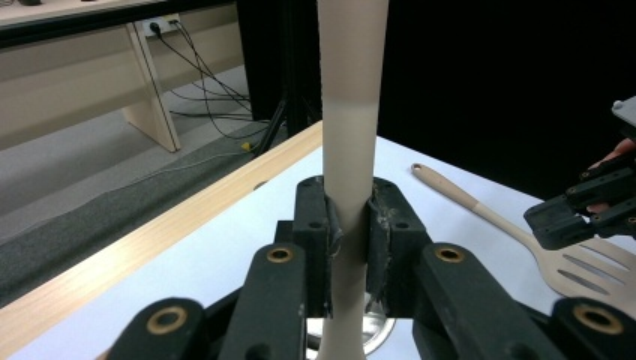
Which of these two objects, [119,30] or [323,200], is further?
[119,30]

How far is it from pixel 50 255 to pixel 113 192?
13.95 inches

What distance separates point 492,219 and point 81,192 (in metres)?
1.67

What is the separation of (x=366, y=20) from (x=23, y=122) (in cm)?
156.2

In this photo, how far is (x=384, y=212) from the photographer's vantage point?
0.09 meters

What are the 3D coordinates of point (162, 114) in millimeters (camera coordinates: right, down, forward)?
(-750, -319, 1574)

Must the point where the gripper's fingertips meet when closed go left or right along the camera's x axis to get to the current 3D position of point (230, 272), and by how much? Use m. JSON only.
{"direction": "left", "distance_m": 0.113}

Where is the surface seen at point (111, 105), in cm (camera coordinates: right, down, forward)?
(-88.0, -32.0, 138.4)

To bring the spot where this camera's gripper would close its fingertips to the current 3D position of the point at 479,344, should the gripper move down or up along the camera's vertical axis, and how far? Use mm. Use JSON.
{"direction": "down", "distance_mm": 17}

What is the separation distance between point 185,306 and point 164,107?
171.2cm

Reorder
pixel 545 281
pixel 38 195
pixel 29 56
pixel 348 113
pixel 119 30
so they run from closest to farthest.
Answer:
pixel 348 113, pixel 545 281, pixel 29 56, pixel 119 30, pixel 38 195

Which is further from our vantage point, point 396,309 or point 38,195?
point 38,195

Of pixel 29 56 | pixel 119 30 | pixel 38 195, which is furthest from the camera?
pixel 38 195

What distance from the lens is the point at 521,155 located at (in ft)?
3.50

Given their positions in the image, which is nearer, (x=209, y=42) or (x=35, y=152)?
(x=209, y=42)

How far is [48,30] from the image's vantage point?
77.6cm

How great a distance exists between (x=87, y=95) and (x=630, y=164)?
160.5 cm

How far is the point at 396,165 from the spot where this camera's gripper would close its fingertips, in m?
0.45

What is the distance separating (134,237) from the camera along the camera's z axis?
455 mm

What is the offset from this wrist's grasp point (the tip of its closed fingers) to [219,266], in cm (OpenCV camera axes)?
(-12.8, 9.6, 28.0)

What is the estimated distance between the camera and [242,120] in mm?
1936

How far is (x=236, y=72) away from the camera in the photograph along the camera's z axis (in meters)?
1.87

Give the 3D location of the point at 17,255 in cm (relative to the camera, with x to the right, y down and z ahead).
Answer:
(-111.4, 27.9, 120.0)

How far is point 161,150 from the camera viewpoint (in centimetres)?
171.9

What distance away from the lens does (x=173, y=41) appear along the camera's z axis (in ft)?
4.69

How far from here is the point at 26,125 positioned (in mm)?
1189

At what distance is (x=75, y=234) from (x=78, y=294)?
3.668ft
